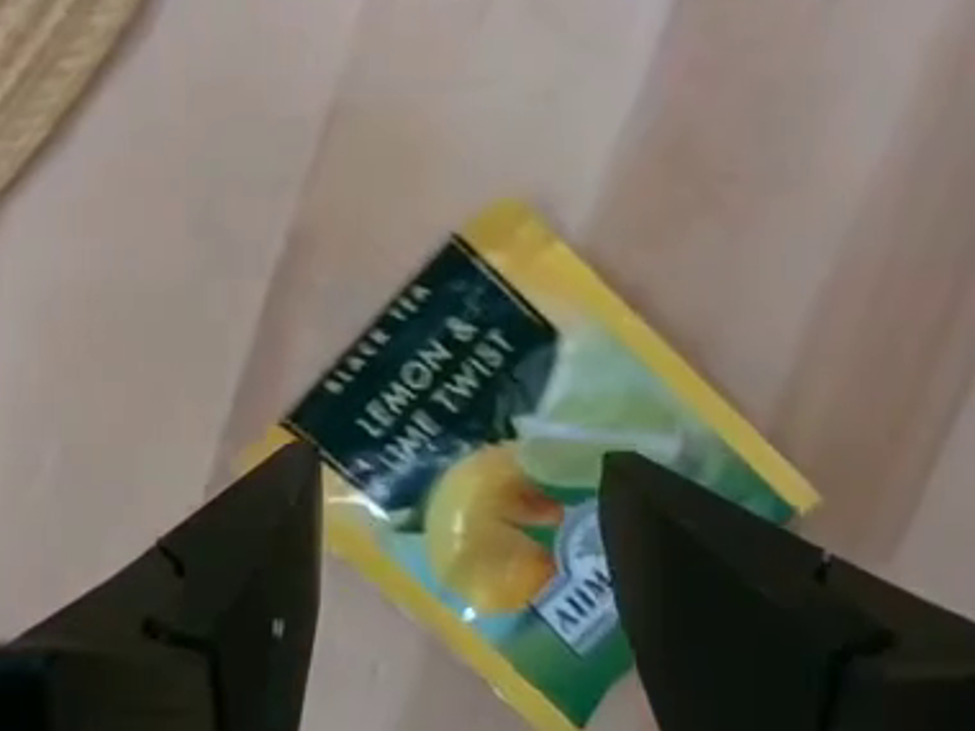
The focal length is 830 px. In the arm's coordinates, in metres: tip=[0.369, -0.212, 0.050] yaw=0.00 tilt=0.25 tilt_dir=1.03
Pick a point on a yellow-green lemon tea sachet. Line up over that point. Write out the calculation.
Yellow-green lemon tea sachet: at (558, 447)
Spot straight below the gripper: (432, 426)
Offset right in the image ≈ 0.022 m
Offset up in the image ≈ -0.004 m
Image right, in the arm's axes = (cos(yaw), sin(yaw)) = (cos(0.00), sin(0.00)) = (1.000, 0.000)
Image up, in the arm's axes = (-sin(yaw), cos(yaw)) = (0.000, 1.000)
Move = offset right × image right + offset up × image up = 0.022 × (1.000, 0.000) + (-0.004) × (0.000, 1.000) = (0.022, -0.004) m
Target = tip + move = (0.369, -0.212) + (0.022, -0.004) = (0.391, -0.216) m
Distance to move = √(0.022² + (-0.004)²) = 0.022 m
Lined up to begin with (within 0.02 m)? 0.022 ≥ 0.02, so no
